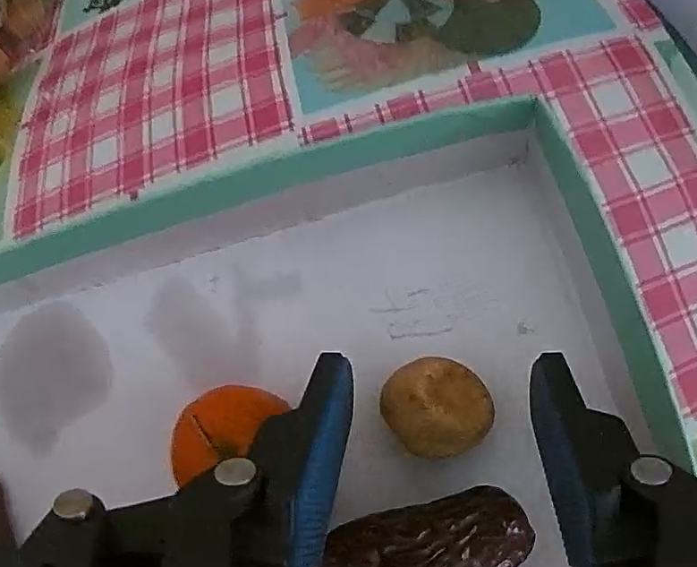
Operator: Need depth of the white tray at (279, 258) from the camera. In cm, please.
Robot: 16.1 cm
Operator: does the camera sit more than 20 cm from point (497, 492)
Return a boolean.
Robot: false
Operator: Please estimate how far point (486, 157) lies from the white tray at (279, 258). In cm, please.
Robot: 6.7 cm
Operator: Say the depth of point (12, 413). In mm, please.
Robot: 167 mm
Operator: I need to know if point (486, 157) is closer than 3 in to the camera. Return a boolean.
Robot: false
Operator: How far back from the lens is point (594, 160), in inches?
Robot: 5.9 in
